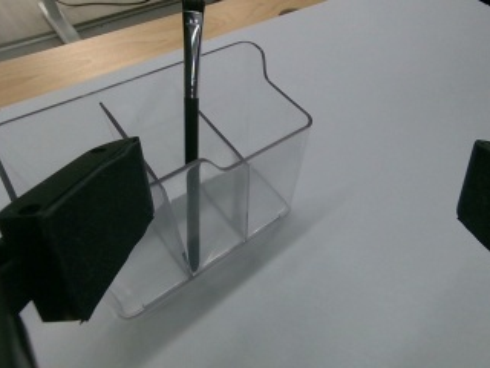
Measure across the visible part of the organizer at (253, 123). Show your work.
Actual size ≈ 11.5 cm
Opposite edges: (113, 86), (226, 255)
Apparent size = √((226 − 113)² + (255 − 86)²) = 203 px
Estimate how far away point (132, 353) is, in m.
0.177
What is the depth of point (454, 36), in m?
0.421
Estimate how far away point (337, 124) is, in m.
0.301
